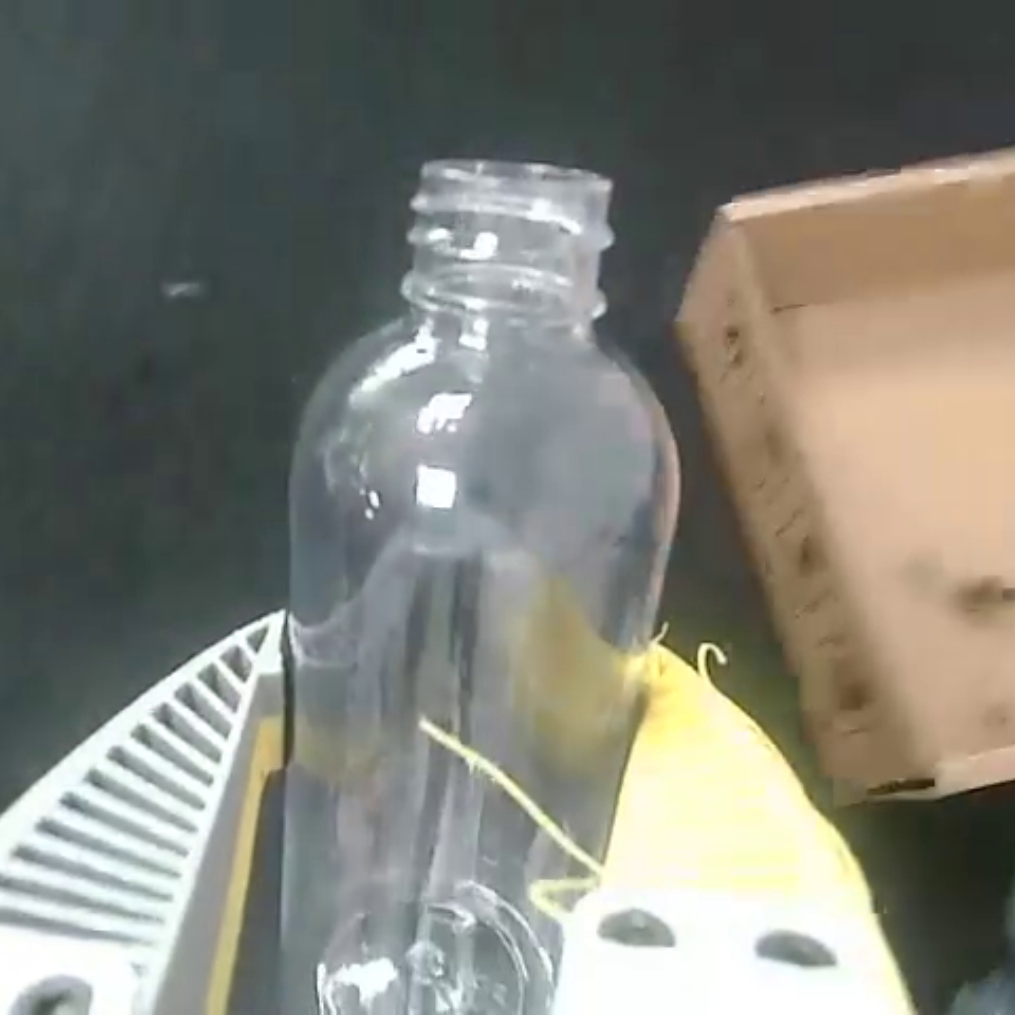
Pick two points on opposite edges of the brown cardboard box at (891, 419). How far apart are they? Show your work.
Real size ≈ 16.5 cm
Opposite edges: (891, 174), (891, 794)
Size in the image = 794 - 174 = 620 px
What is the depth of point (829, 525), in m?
0.234
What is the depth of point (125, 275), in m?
0.319
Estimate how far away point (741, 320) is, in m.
0.262
